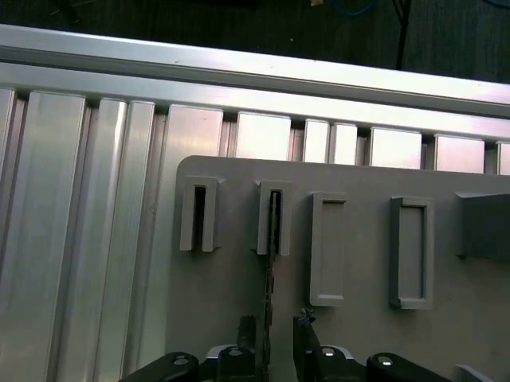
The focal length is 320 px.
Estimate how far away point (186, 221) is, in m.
0.146
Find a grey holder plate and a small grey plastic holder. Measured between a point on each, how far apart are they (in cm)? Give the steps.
Grey holder plate: pixel (450, 321), depth ~ 17.4 cm
Small grey plastic holder: pixel (411, 251), depth ~ 16.6 cm
Gap across the image ~ 4.9 cm
Depth gap = 17.4 - 16.6 = 0.8 cm
Distance = sqrt(gap across the image**2 + depth gap**2) = sqrt(4.9**2 + 0.8**2) = 5.0 cm
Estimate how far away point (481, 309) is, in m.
0.175
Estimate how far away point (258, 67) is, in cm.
18.4
